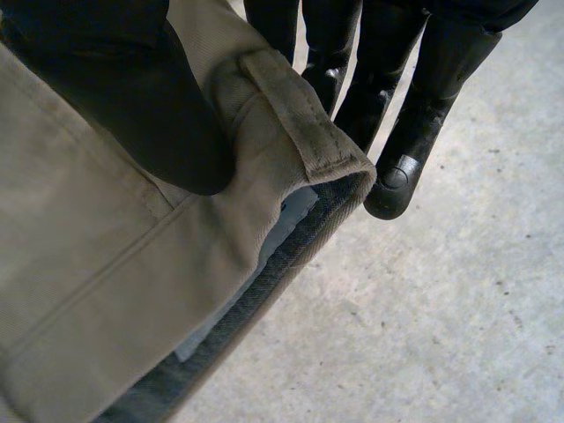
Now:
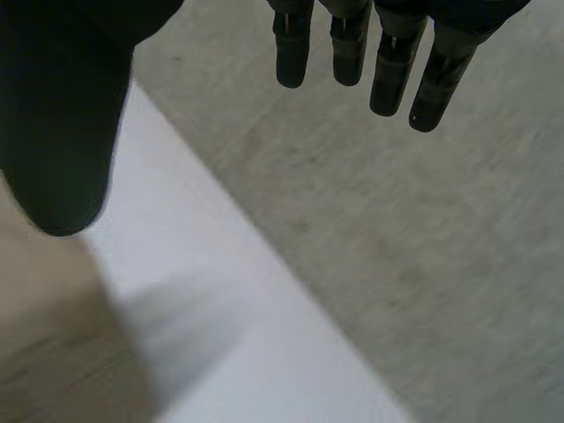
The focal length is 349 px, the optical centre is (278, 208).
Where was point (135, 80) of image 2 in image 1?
[6, 283]
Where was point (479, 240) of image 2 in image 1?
out of view
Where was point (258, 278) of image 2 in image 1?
out of view
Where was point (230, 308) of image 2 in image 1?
out of view
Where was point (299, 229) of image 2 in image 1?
out of view
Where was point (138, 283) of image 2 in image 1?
out of view
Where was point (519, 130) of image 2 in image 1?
[308, 361]
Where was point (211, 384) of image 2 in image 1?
out of view
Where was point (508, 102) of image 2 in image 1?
[301, 339]
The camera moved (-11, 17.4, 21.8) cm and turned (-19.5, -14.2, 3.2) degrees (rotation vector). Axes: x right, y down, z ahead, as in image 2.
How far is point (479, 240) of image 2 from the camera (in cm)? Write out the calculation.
Same point in image 1: out of view, so can't triangulate
Estimated depth ≈ 54.0 cm
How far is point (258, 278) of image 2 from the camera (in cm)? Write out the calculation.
Same point in image 1: out of view, so can't triangulate
Estimated depth ≈ 51.2 cm
